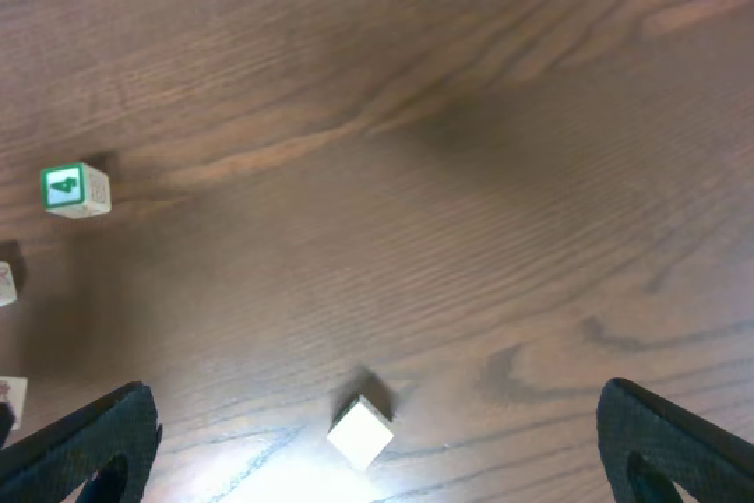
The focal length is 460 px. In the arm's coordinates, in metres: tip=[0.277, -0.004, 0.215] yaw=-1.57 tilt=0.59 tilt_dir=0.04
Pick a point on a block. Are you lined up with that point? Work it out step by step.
Block: pixel (74, 182)
Where the gripper would land: (378, 351)
Offset right in the picture ≈ -0.208 m
Offset up in the picture ≈ 0.112 m
Picture right, in the arm's axes = (cos(yaw), sin(yaw)) = (cos(-1.57), sin(-1.57)) = (0.001, -1.000)
Picture up, in the arm's axes = (-sin(yaw), cos(yaw)) = (1.000, 0.001)
Move = offset right × picture right + offset up × picture up = -0.208 × (0.001, -1.000) + 0.112 × (1.000, 0.001) = (0.112, 0.208) m
Target = tip + move = (0.277, -0.004) + (0.112, 0.208) = (0.389, 0.204) m
Distance to move = √(0.112² + 0.208²) = 0.236 m
Lined up (within 0.02 m)? 0.236 ≥ 0.02, so no
